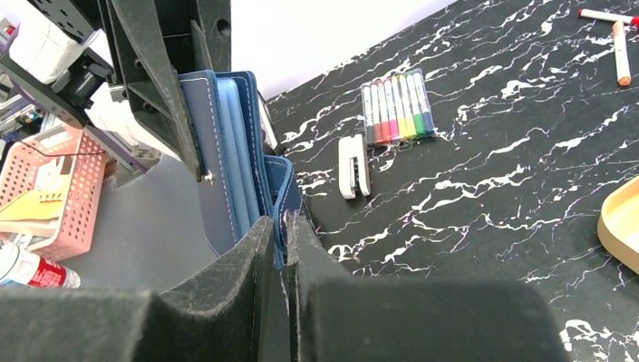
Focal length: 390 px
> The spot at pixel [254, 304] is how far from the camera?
10.2 cm
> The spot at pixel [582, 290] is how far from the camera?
41.2 cm
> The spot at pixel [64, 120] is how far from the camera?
51.8 cm
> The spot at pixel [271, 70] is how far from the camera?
79.3 cm
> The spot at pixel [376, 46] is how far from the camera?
76.2 cm
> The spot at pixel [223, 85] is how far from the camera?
17.3 cm
